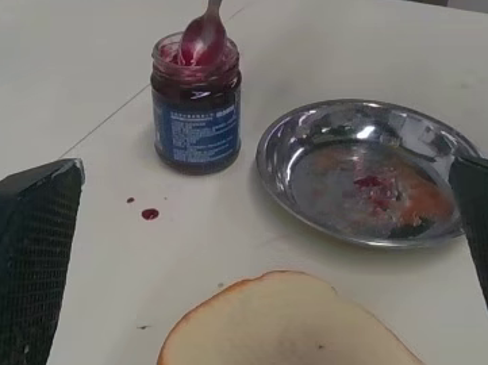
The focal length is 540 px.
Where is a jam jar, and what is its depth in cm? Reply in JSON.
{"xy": [198, 98], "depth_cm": 31.9}
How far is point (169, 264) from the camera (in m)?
0.293
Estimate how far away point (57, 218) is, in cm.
8.5
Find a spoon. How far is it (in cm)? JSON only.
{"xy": [203, 39], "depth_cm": 32.0}
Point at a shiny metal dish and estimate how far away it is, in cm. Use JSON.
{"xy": [360, 168], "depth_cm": 35.0}
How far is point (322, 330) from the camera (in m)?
0.244
